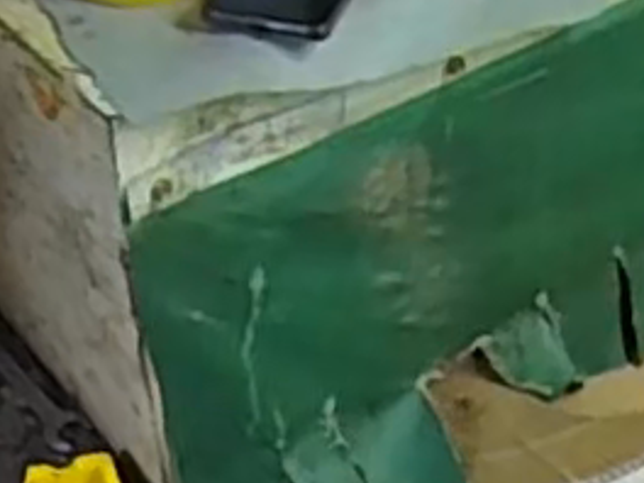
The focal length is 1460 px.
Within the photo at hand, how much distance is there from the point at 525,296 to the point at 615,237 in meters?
0.092

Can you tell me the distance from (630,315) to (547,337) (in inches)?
3.31

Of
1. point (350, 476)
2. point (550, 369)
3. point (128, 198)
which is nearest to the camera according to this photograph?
point (128, 198)

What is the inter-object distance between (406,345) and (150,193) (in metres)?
0.251

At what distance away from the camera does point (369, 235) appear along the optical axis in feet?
3.015

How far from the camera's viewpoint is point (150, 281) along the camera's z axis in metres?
0.837

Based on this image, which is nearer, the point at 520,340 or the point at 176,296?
the point at 176,296

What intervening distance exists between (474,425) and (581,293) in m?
0.141

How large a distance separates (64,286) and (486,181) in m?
0.286

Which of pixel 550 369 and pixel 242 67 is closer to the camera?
pixel 242 67

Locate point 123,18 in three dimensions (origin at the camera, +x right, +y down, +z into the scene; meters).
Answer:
(-0.113, -0.127, 0.826)

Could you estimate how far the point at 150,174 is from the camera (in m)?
0.798

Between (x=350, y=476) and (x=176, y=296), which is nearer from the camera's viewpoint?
(x=176, y=296)

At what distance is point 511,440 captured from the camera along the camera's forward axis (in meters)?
1.014

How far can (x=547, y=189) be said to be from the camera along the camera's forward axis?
1.025 m

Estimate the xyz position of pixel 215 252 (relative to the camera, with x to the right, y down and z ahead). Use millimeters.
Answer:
(-62, 6, 854)

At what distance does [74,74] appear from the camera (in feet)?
2.592

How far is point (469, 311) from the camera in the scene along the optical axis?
1025 mm

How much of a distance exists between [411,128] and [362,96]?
0.173 ft

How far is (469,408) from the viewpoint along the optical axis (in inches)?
40.84

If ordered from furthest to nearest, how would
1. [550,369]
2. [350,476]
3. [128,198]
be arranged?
[550,369] > [350,476] > [128,198]

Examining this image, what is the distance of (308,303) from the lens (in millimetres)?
916

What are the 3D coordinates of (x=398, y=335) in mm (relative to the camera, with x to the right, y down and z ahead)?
(51, 63, 975)
